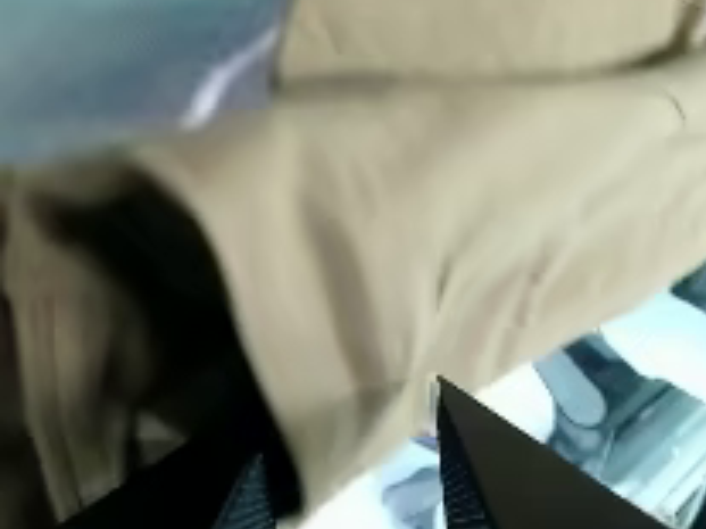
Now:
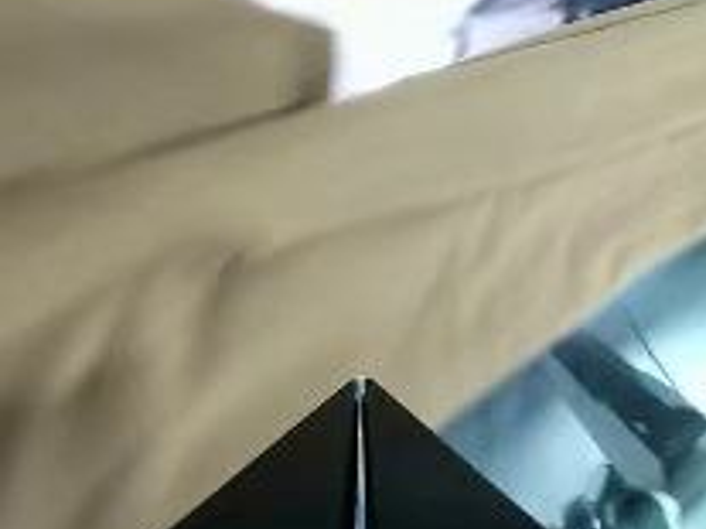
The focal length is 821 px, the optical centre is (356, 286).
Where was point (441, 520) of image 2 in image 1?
on the gripper
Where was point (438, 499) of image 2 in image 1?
on the gripper
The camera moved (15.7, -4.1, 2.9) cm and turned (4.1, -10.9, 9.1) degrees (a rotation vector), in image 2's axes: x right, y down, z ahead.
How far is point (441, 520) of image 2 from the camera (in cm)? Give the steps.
Same point in image 1: it moves with the camera, so can't triangulate
Estimated depth ≈ 11.9 cm
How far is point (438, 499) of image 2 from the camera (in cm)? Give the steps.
Same point in image 1: it moves with the camera, so can't triangulate
Estimated depth ≈ 12.4 cm
